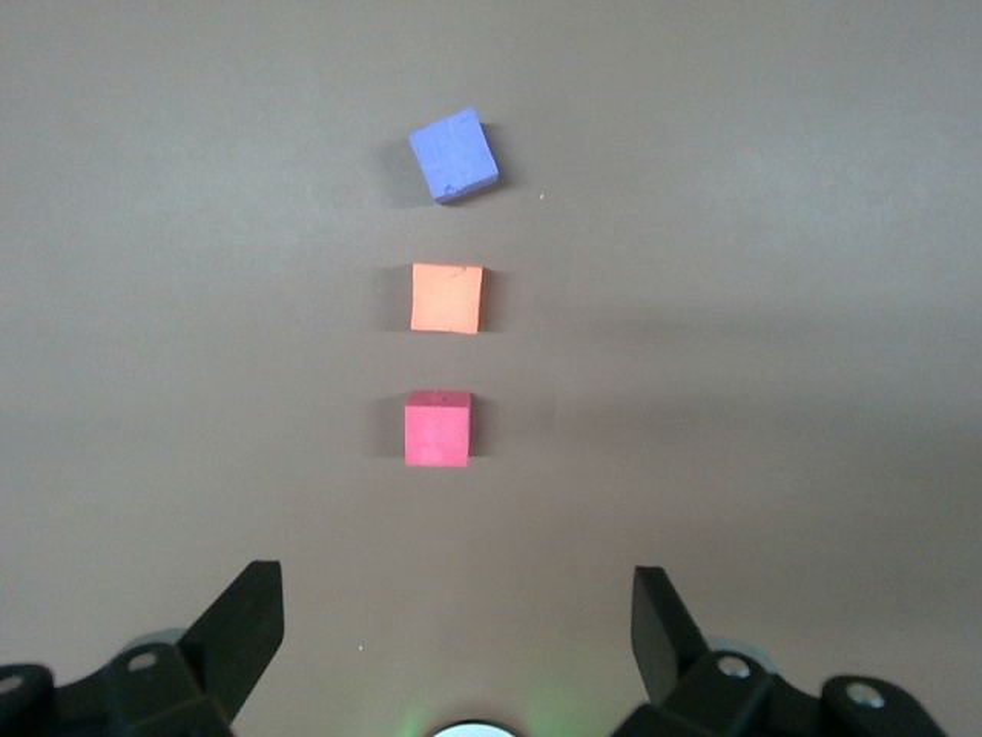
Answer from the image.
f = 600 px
Q: offset fingertips→the orange block, gripper frame, all three axes
(in centimeters) Tell me briefly.
A: Looks like 3.6 centimetres left, 10.5 centimetres up and 38.9 centimetres forward.
Q: left/right + up/down from the gripper's centerline to the purple-blue cube at 451,149
(in centimeters) Answer in a sentence.
A: Shift it 2.8 centimetres left and 22.4 centimetres up.
Q: Could you estimate how far the red-pink cube at 438,415 is from the camera (centimeters)? Answer in a sentence.
A: It's about 55.8 centimetres away.
Q: depth of the purple-blue cube at 451,149
(in centimeters) Tell me briefly.
A: Around 50.8 centimetres.
Q: In the left-right direction, how far is the red-pink cube at 438,415 from the fingers (centimeters)? Tell me briefly.
A: Roughly 4.4 centimetres left.
